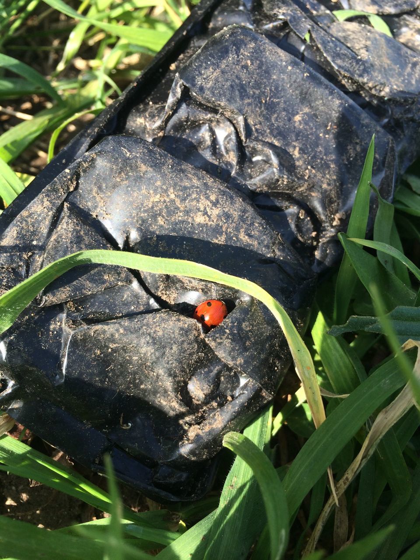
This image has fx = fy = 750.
I'd like the distance from the camera to the ladybug near (210, 312). In cm, please. Use a full sentence.
The distance from the camera to the ladybug near (210, 312) is 16.0 cm.
Please compute the straight-line distance between the grass blade over plastic near (354, 231) and the ladybug near (210, 312). In cm, please. Use a full sentence.
The grass blade over plastic near (354, 231) and the ladybug near (210, 312) sit about 4.2 cm from each other.
